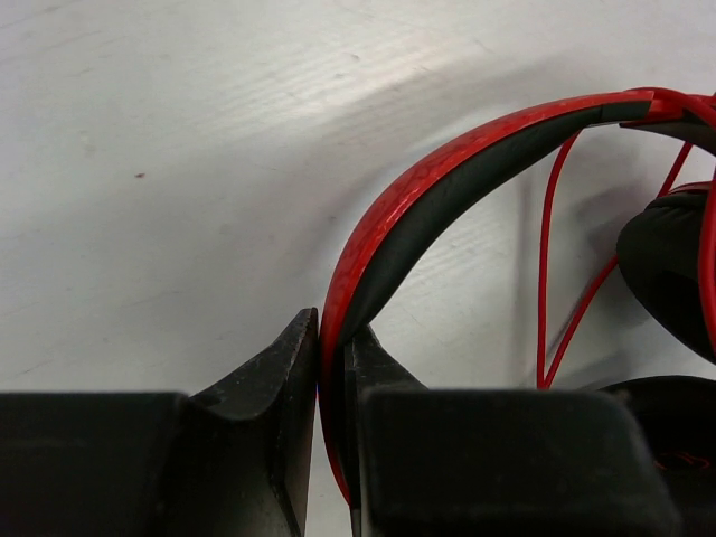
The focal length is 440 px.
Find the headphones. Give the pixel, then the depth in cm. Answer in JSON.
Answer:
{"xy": [667, 263], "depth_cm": 13.9}

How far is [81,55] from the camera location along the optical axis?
0.466 feet

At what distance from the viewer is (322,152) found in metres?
0.16

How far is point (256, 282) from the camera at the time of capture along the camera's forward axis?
0.562 feet

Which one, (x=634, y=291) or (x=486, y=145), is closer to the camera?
(x=486, y=145)

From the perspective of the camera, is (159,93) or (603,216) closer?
(159,93)

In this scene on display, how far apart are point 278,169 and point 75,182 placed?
7.0cm

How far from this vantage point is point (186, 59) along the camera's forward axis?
0.15 metres

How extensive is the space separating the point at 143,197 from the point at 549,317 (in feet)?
0.58

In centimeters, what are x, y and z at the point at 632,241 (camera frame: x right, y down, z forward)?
(10.1, -1.1, 15.5)

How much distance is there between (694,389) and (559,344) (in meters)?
0.05

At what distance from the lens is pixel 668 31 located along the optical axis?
0.565 feet

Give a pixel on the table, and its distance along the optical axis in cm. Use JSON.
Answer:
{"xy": [168, 168], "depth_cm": 15.5}

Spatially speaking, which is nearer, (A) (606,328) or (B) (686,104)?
(B) (686,104)

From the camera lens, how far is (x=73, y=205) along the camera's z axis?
0.15 metres

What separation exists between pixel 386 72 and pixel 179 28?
0.07m

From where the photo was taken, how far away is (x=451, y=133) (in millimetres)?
169

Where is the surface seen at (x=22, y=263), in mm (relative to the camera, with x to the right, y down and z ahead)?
(-117, -3, 155)

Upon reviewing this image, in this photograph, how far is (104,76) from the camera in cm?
14.5
